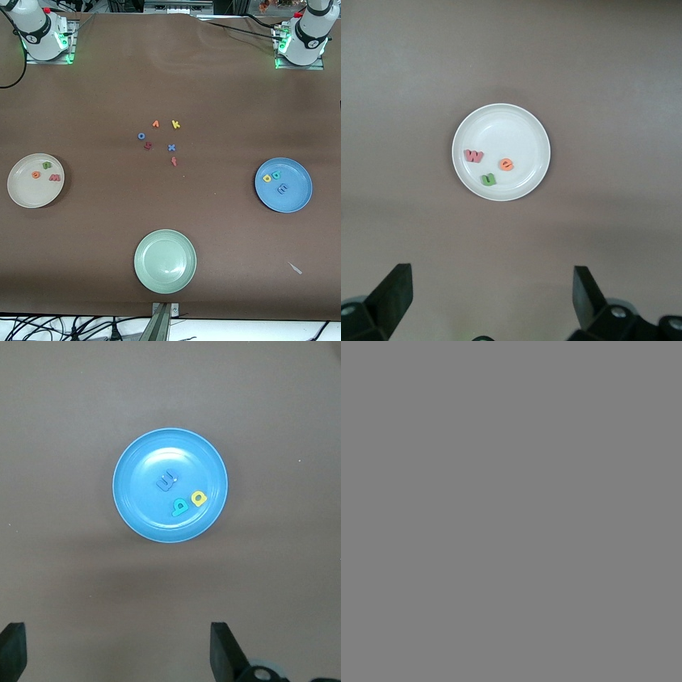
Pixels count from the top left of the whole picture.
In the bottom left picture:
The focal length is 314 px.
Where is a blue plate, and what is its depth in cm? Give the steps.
Position in the image: (140, 516)
Endpoints: (112, 485), (228, 485)
Span in pixels = 228 - 112 = 116 px
Physical span ≈ 19.9 cm
Depth = focal length × physical span / span in pixels = 314 × 19.9 / 116 = 53.9 cm
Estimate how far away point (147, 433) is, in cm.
52.3
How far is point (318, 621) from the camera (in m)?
0.595
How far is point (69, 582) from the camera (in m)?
0.595
